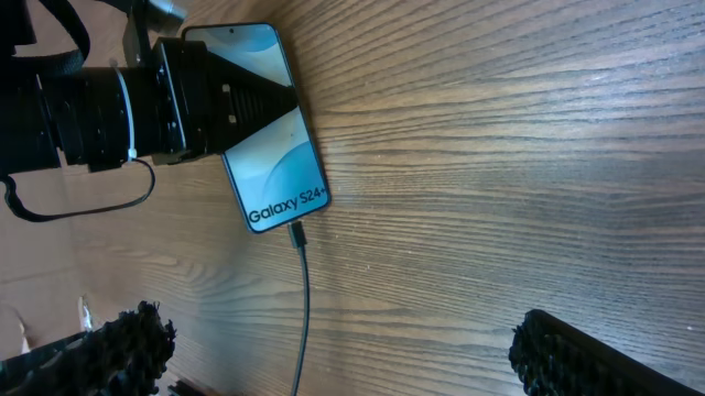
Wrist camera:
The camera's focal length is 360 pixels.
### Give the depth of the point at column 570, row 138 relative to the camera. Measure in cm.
19.7

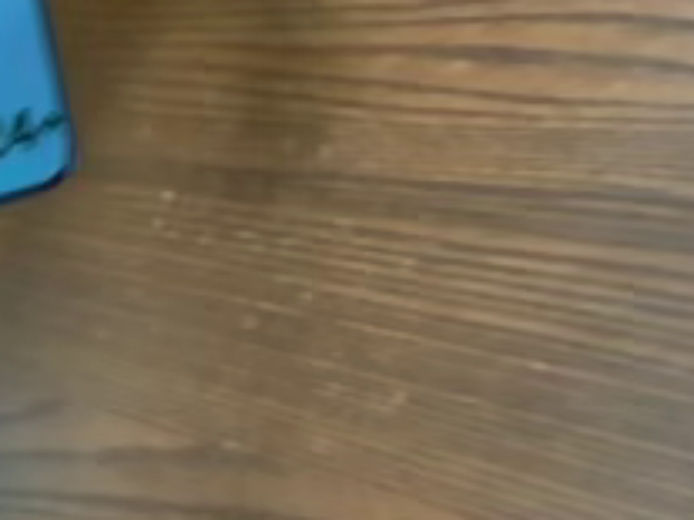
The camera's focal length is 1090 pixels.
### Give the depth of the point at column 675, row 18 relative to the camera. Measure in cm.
24.4

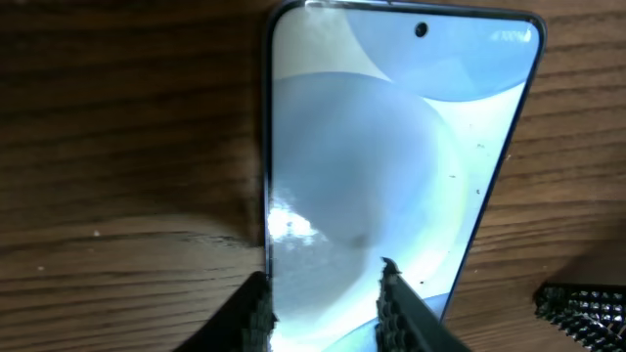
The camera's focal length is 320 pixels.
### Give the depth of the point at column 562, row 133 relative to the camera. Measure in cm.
11.4

